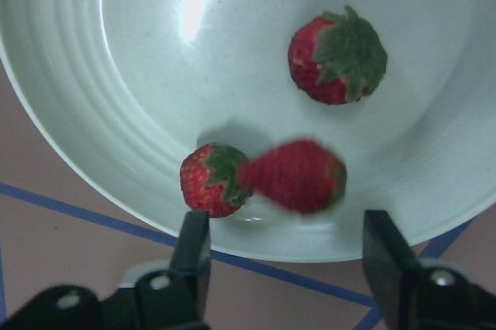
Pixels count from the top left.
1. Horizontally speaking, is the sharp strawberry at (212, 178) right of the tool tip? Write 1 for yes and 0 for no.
0
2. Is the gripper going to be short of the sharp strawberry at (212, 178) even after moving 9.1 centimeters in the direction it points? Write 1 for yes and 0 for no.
0
